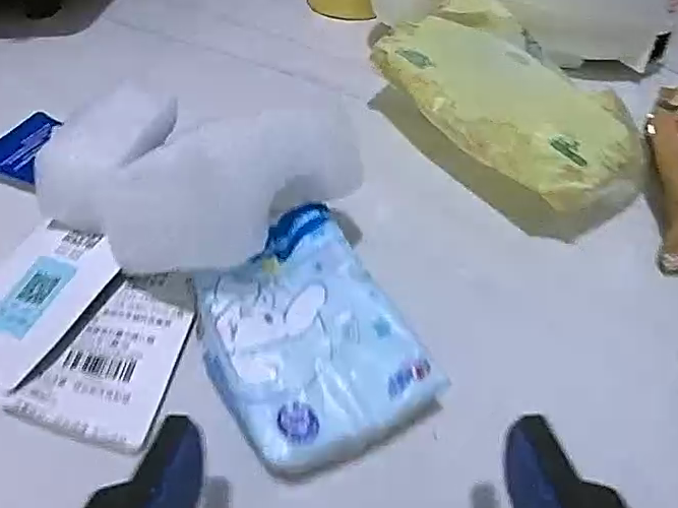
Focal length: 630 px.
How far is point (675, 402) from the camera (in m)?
0.178
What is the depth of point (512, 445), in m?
0.113
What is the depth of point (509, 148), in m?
0.218
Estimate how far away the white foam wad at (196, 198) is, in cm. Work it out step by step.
Real size ≈ 4.4 cm
Endpoints: (191, 272), (202, 118)
Apparent size = √((202 − 191)² + (272 − 118)²) = 154 px
Distance from the camera = focal length × real size / apparent size = 630 × 4.4 / 154 = 18.0 cm
